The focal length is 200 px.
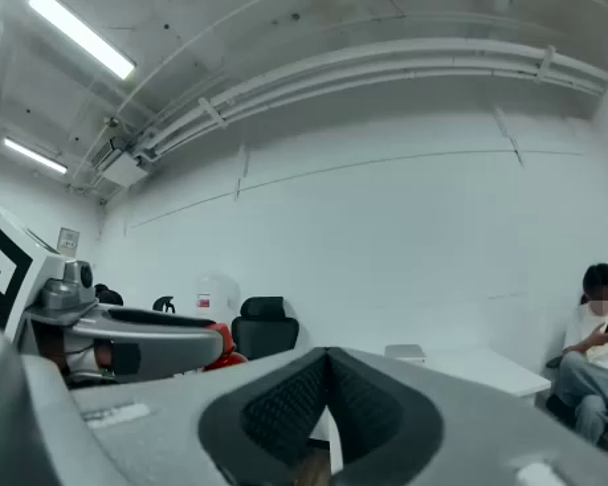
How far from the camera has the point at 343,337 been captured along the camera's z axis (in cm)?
118.9

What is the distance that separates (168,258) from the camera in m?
2.04

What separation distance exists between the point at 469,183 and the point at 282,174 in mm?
1480

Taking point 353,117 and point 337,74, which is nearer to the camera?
point 337,74

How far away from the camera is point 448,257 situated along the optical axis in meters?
1.05

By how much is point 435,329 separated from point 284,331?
0.95 metres

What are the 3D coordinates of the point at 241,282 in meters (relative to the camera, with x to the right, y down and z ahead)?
(-0.506, 0.319, 1.584)

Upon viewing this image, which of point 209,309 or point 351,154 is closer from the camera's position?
point 209,309

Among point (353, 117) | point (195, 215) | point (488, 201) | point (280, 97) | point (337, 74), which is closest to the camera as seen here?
point (488, 201)

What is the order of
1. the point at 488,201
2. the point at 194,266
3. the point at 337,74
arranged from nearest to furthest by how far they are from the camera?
the point at 488,201 → the point at 337,74 → the point at 194,266

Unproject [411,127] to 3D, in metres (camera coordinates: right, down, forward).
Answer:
(0.867, -0.969, 1.378)

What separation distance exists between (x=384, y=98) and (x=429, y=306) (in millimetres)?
1850

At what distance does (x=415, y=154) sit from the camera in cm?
130.3

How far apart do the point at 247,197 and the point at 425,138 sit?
1.61 metres

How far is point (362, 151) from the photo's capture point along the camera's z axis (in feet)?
4.84

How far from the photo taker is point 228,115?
1.64m

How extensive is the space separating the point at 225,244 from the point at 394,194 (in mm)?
1446

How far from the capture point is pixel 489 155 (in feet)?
3.49

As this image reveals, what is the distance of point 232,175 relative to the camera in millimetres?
1944

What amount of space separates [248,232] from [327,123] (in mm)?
1225

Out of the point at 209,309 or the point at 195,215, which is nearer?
the point at 209,309

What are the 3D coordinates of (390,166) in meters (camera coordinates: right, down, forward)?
(0.633, -0.581, 1.351)

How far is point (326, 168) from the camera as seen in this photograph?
1.55 m
